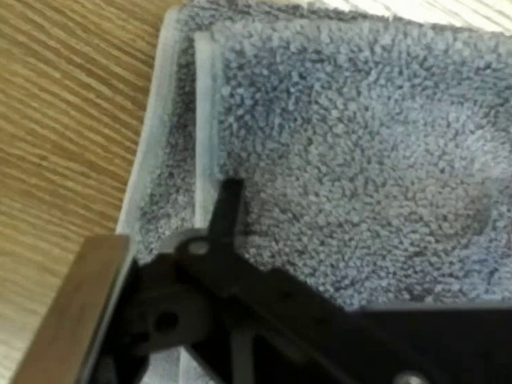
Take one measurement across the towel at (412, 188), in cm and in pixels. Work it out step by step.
Actual span ≈ 9.7 cm
Edges: (398, 299), (435, 24)
Apparent span = √((435 − 398)² + (299 − 24)²) = 277 px
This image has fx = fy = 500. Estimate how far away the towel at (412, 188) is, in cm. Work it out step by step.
Distance from the camera = focal length × actual span / apparent span = 500 × 9.7 / 277 = 17.5 cm
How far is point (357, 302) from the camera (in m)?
0.18
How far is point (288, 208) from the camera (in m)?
0.17
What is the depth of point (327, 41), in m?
0.16
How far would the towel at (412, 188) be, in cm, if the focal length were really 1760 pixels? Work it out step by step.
Distance from the camera = focal length × actual span / apparent span = 1760 × 9.7 / 277 = 61.6 cm
